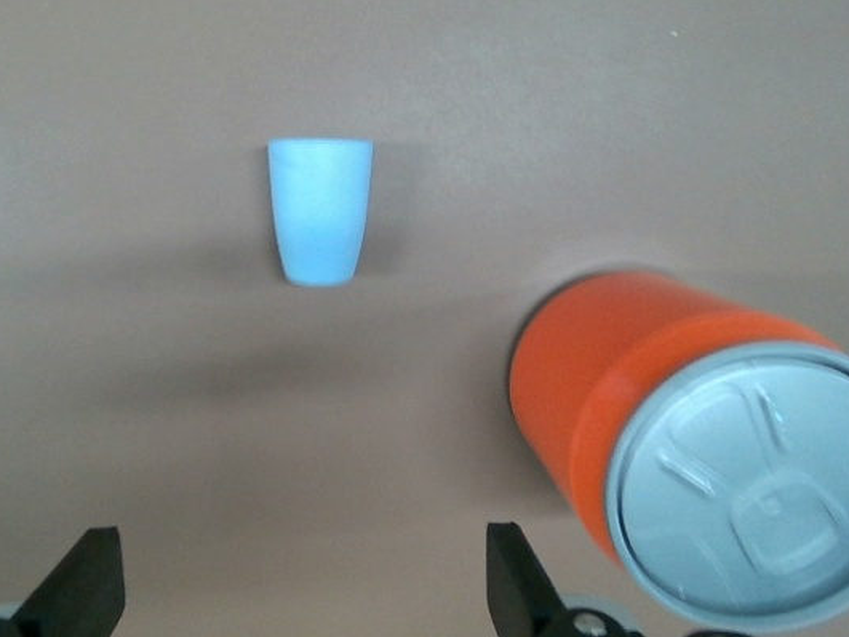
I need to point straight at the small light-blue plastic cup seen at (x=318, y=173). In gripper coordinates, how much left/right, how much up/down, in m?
It's 0.005 m left and 0.122 m up in the gripper's frame.
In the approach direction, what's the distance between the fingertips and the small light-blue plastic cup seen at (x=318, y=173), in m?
Around 0.286 m forward.
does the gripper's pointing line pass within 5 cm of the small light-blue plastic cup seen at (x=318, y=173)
No.
